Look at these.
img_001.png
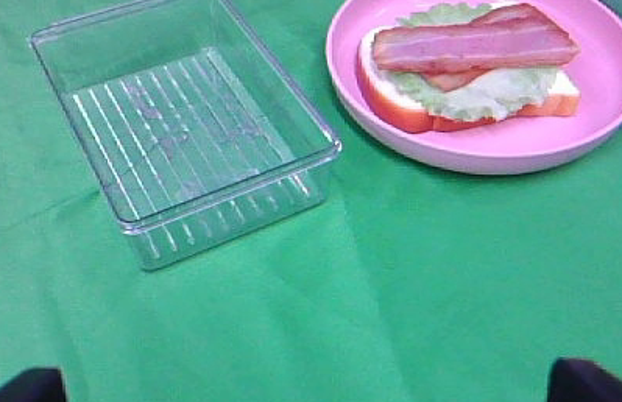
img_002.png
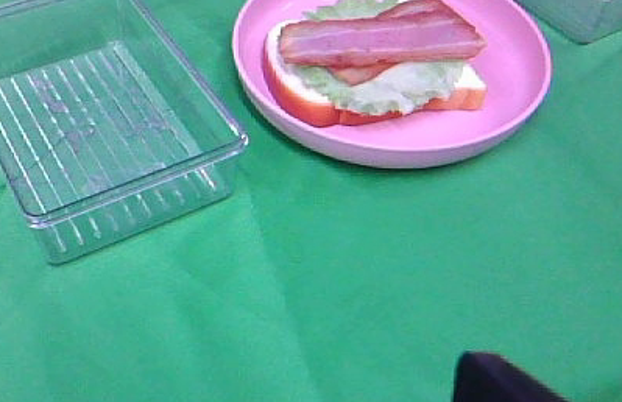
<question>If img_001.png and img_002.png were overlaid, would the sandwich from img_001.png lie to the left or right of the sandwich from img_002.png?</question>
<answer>right</answer>
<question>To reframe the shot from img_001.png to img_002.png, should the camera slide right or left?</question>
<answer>right</answer>
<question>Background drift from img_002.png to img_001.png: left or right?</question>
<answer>right</answer>
